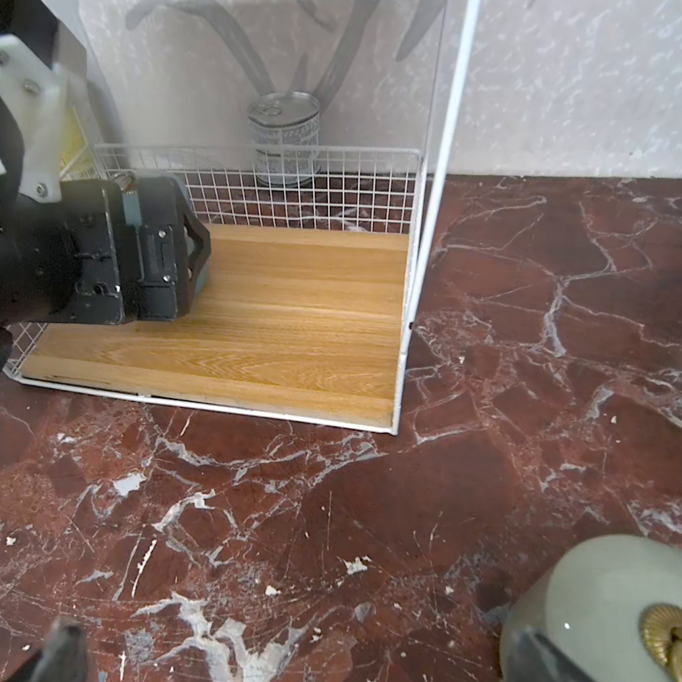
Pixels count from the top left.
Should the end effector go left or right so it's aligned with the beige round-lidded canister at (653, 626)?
right
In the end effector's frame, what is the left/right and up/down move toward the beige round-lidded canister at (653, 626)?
right 12.2 cm, then down 5.0 cm
